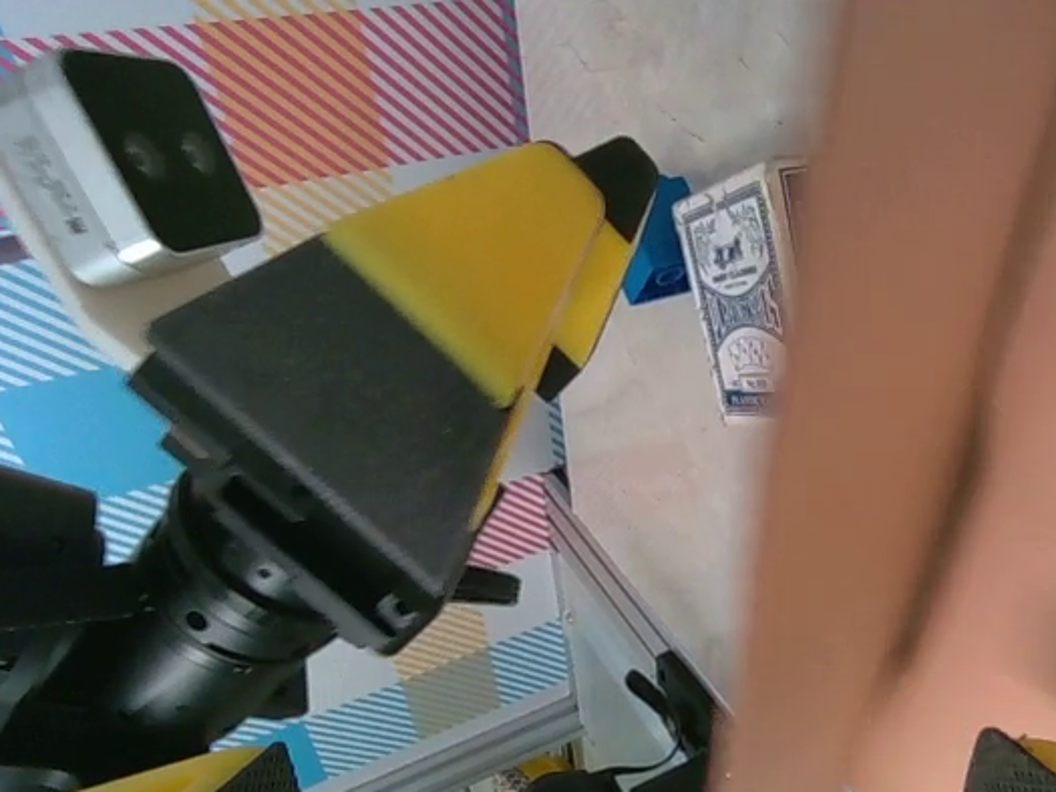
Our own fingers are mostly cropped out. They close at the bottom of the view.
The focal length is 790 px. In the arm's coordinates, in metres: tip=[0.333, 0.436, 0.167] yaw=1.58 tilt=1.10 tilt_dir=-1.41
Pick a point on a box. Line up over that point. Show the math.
Box: pixel (735, 226)
Spot straight below the gripper: right of the image
Error right in the image ≈ -0.182 m
Error up in the image ≈ 0.000 m
Image right, in the arm's axes = (cos(yaw), sin(yaw)) = (cos(1.58), sin(1.58)) = (-0.009, 1.000)
Image up, in the arm's axes = (-sin(yaw), cos(yaw)) = (-1.000, -0.009)
Move = error right × image right + error up × image up = -0.182 × (-0.009, 1.000) + 0.000 × (-1.000, -0.009) = (0.002, -0.182) m
Goal = tip + move = (0.333, 0.436) + (0.002, -0.182) = (0.335, 0.254) m
Length of the move = √(0.002² + (-0.182)²) = 0.182 m
Lined up already (within 0.02 m)? 0.182 ≥ 0.02, so no
